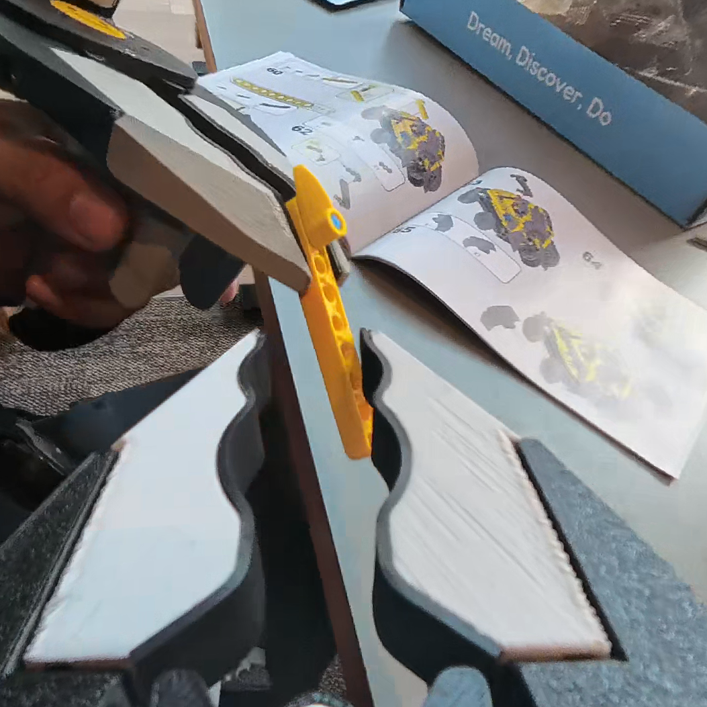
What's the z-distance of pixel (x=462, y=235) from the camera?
29.7 centimetres.
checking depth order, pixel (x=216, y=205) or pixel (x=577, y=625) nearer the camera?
Pixel (x=577, y=625).
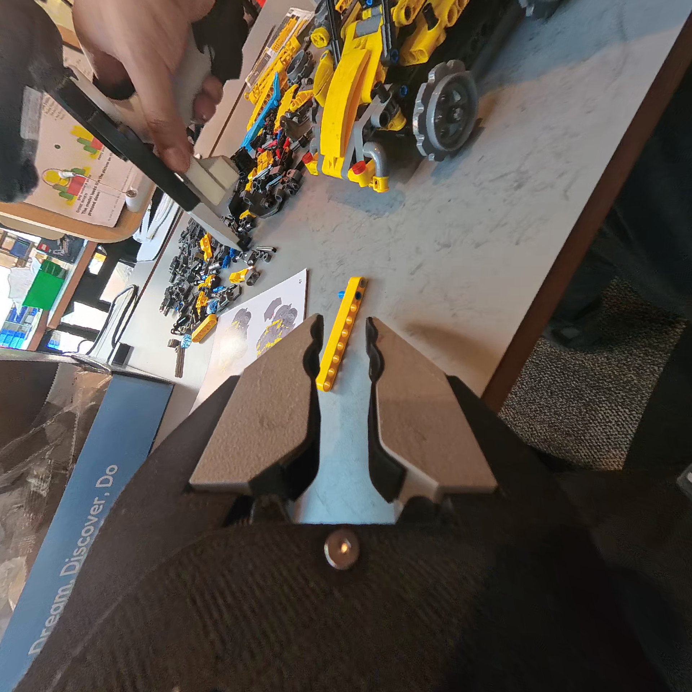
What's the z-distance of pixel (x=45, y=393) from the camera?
32.8 centimetres.
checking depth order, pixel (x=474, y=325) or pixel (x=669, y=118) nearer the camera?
Pixel (x=474, y=325).
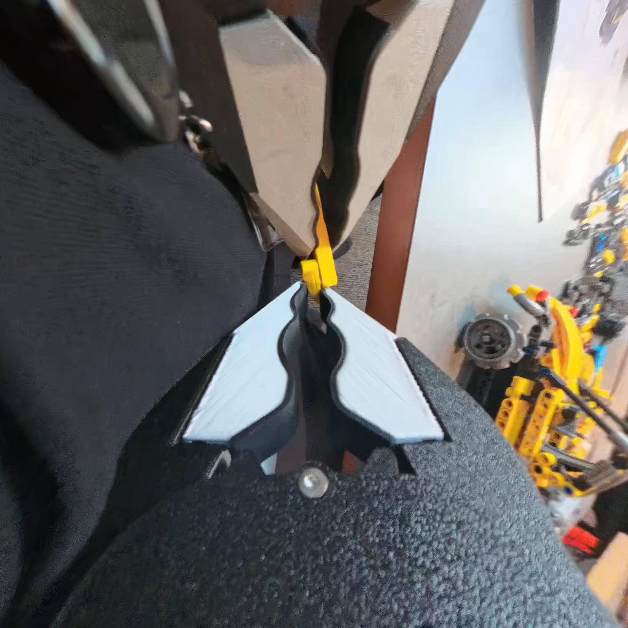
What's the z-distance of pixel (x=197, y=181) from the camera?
8.6 centimetres.
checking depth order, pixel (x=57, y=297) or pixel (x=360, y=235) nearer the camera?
Pixel (x=57, y=297).
